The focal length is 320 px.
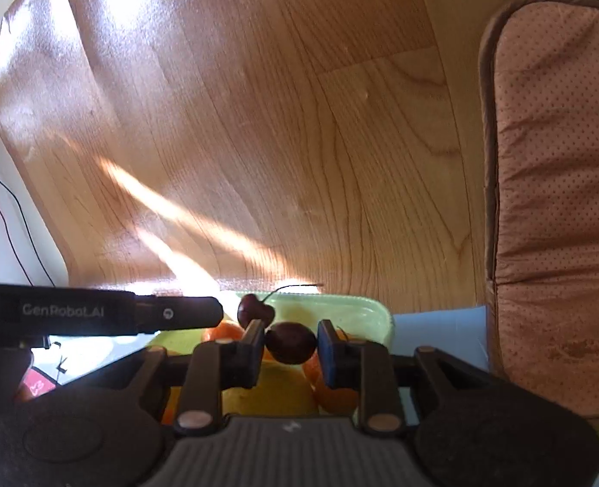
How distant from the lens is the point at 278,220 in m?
0.307

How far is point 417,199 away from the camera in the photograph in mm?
251

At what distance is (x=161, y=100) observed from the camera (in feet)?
0.859

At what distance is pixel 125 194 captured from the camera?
360 mm

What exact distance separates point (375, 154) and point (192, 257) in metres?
0.247

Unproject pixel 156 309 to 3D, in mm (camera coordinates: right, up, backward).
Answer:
(-60, -28, -124)

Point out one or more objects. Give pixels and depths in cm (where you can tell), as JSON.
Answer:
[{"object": "brown cushion", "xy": [563, 191]}, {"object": "pale green bowl", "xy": [365, 316], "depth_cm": 19.1}]

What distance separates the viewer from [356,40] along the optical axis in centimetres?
18.7

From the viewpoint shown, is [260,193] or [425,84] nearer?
[425,84]

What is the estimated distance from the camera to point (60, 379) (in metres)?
0.284

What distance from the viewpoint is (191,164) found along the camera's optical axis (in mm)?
293

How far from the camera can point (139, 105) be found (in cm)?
27.4

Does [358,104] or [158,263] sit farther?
[158,263]

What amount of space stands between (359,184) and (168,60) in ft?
0.663

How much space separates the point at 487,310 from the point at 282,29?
26.5 cm

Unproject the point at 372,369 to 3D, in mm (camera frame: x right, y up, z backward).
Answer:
(19, -33, -78)

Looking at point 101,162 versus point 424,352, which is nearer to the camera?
point 424,352

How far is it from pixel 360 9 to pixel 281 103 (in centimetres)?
9.6
